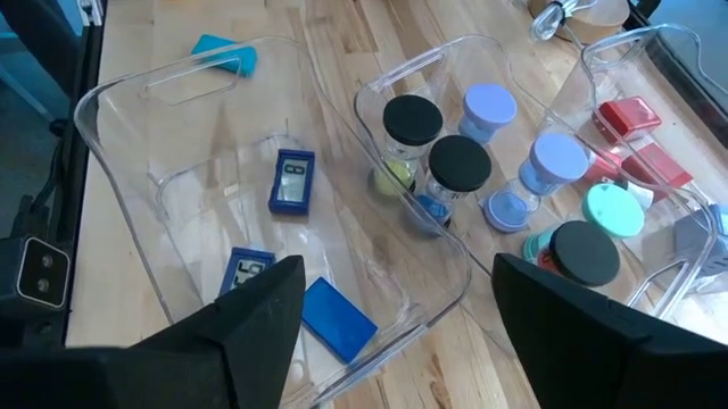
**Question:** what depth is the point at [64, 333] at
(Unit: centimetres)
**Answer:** 26.9 centimeters

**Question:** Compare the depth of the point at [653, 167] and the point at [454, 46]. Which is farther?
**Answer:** The point at [653, 167]

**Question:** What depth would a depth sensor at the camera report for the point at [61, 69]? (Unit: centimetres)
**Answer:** 117.1 centimeters

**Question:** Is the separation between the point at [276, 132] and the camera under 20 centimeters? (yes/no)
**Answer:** No

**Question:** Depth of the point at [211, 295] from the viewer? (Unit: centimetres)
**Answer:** 29.7 centimeters

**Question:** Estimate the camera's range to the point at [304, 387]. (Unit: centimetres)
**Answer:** 27.3 centimeters

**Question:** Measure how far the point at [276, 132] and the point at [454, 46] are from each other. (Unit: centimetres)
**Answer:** 19.4 centimeters

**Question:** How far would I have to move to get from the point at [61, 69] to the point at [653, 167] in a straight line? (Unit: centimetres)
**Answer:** 156.3 centimeters

